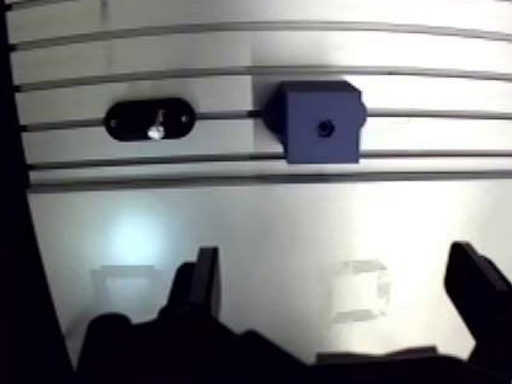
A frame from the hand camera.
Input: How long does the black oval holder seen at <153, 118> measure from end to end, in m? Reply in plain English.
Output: The length of the black oval holder seen at <153, 118> is about 0.105 metres.
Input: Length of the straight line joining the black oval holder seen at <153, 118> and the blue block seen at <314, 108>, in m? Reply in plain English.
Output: The distance of the black oval holder seen at <153, 118> from the blue block seen at <314, 108> is about 0.179 metres.
